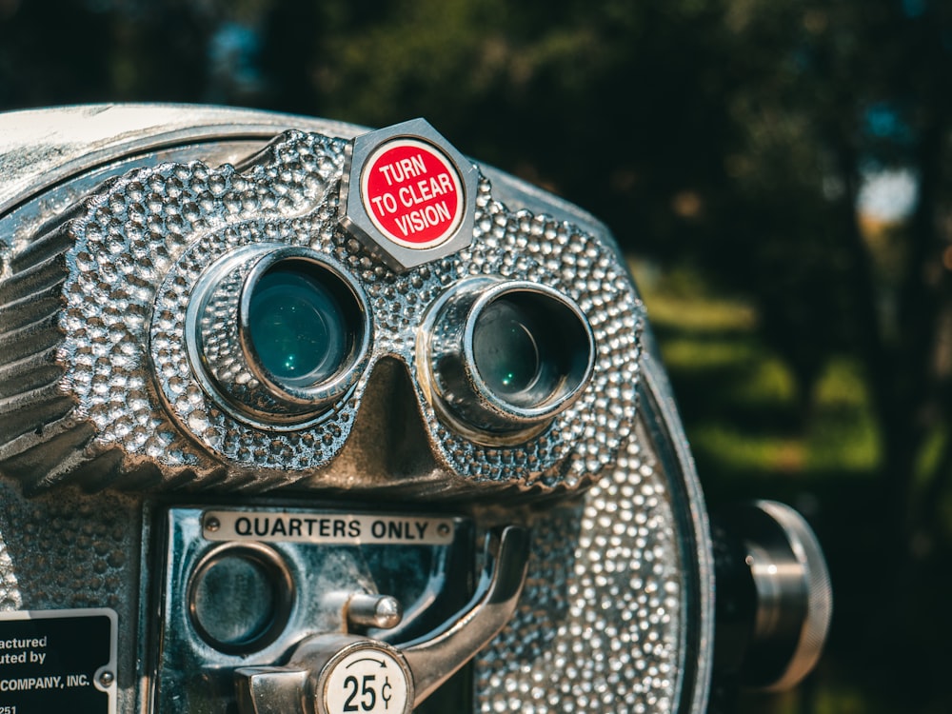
> Check whether the distance from the camera to the curved metal handle near (474, 615) is below 30 inches.
Options: No | Yes
Yes
> Need depth of the binocular eyepiece lens near (278, 333) from the camera.
Options: 34.3 inches | 20.3 inches
20.3 inches
> The point at (412, 286) is how far from the camera?
Options: 62.0 inches | 105.8 inches | 36.3 inches | 21.3 inches
21.3 inches
> Depth reading at the green tinted lens near (297, 327)?
Options: 20.4 inches | 12.1 inches
20.4 inches
> Estimate how far from the lens the point at (183, 434) is.
Options: 38.5 inches | 19.6 inches
19.6 inches
> Length of the straight line joining the binocular eyepiece lens near (278, 333) and the point at (183, 434)?
Options: 0.7 inches | 0.3 inches | 1.6 inches | 3.5 inches
1.6 inches
> Find the distance between the point at (573, 419) and the camera.
Options: 22.2 inches | 15.1 inches
22.2 inches
